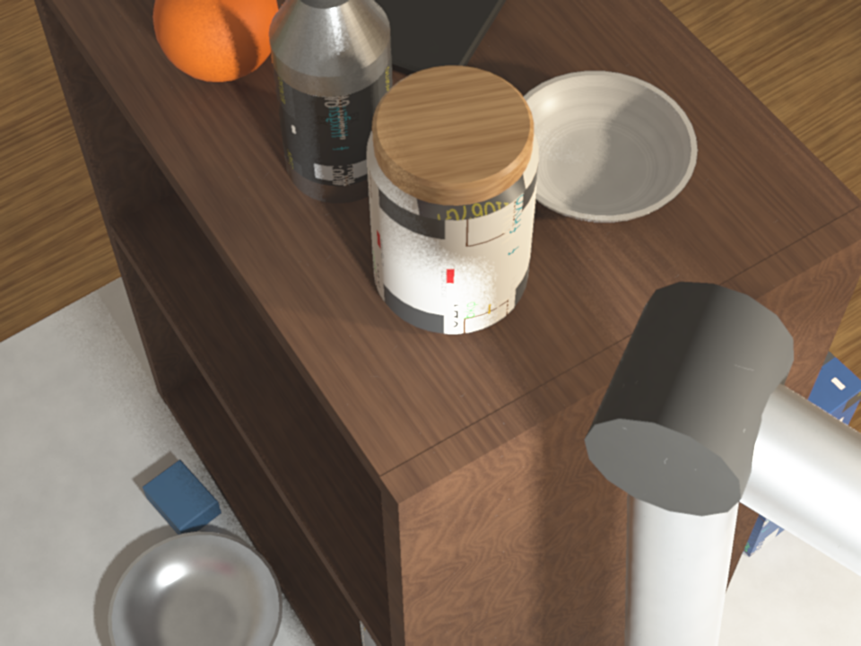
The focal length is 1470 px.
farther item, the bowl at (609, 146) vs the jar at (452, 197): the bowl
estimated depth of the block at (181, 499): 124.3cm
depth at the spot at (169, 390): 130.9cm
